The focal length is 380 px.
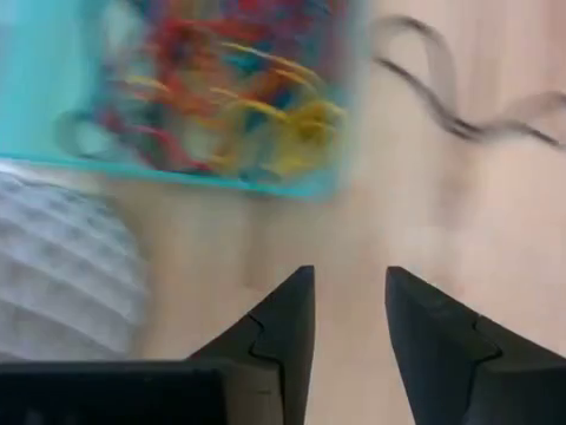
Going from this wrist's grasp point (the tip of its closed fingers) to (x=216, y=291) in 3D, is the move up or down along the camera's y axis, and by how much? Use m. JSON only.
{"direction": "down", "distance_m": 0.027}

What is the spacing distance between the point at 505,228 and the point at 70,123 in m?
0.278

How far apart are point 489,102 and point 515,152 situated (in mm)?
33

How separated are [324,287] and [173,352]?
0.323 ft

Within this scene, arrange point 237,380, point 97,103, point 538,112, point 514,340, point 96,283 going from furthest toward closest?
point 97,103, point 538,112, point 96,283, point 514,340, point 237,380

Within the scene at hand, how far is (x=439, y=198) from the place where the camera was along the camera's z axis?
21.3 cm

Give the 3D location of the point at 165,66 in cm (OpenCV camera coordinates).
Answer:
(-6.5, -8.1, 21.9)

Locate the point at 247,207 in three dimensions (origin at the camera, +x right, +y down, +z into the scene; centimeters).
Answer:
(-2.1, -0.3, 23.3)

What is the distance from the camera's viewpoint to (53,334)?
0.513 feet

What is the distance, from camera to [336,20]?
0.232 meters

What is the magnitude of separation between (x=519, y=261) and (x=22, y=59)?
0.340 metres

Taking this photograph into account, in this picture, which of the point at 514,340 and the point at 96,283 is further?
the point at 96,283

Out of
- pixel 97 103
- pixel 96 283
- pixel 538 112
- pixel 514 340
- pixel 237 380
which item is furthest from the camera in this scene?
pixel 97 103

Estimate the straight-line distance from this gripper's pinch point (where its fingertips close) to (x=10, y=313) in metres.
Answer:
0.118

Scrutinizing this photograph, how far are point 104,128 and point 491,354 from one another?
10.14 inches

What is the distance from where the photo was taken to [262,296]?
0.743 feet

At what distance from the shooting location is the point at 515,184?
20.5cm

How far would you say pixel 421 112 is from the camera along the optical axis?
0.219 meters

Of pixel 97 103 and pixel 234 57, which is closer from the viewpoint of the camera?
pixel 234 57

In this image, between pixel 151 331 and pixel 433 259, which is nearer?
pixel 433 259

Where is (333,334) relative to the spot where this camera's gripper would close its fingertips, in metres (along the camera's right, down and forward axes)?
(0.009, 0.050, 0.109)

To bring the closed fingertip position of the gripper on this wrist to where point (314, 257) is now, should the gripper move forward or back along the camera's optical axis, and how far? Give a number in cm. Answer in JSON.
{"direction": "forward", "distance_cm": 11.5}

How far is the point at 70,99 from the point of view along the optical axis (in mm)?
263

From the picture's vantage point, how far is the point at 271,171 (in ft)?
0.735

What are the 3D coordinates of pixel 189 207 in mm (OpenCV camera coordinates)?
(-57, -3, 240)

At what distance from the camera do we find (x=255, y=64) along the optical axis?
8.18 inches

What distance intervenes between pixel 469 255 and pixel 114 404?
0.209 meters
